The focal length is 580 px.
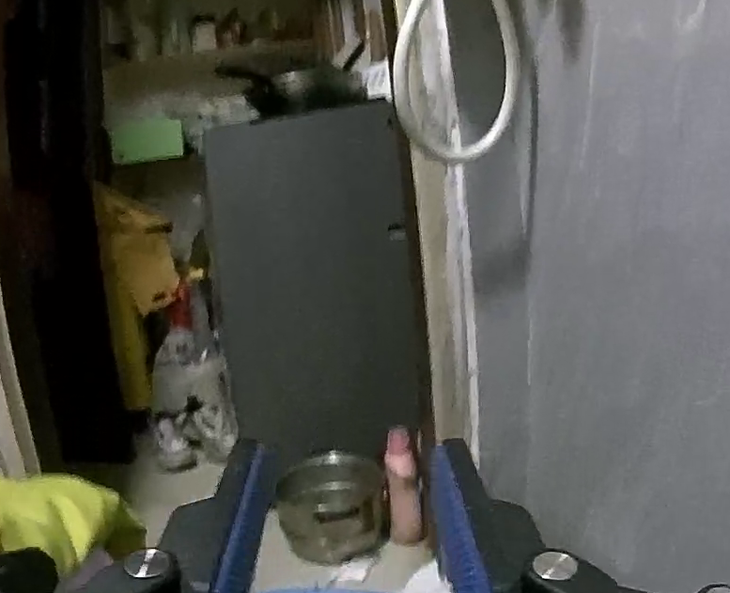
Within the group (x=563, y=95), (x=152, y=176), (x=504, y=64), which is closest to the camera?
(x=563, y=95)

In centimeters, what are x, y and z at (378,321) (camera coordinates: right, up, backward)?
(2.8, -5.4, -123.2)

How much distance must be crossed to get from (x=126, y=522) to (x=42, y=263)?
1.24 m

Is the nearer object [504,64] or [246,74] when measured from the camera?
[504,64]

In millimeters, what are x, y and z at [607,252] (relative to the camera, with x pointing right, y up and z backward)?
(284, 52, -635)

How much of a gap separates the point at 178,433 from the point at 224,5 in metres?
1.52

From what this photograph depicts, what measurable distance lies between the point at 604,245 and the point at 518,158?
242 millimetres

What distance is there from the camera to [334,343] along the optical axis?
121.7 cm

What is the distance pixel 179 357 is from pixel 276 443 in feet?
1.94

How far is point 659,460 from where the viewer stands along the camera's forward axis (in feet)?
1.84

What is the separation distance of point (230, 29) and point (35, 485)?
1.94 m

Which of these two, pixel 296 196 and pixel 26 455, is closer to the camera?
pixel 26 455

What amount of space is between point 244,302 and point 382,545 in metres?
0.57

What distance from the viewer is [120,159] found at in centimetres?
179.0

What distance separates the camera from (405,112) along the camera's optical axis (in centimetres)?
68.1

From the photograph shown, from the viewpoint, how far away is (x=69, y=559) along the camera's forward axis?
28.8 cm

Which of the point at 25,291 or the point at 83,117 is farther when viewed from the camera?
the point at 83,117

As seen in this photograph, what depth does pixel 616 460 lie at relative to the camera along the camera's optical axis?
0.65 meters

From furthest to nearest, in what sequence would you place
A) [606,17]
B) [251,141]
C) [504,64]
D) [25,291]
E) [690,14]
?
[251,141], [25,291], [504,64], [606,17], [690,14]

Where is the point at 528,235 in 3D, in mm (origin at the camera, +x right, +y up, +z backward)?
(243, 91, -832)

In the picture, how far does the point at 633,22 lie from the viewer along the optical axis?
0.50 metres

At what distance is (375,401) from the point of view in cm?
124.8

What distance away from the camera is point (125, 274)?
165.6 centimetres
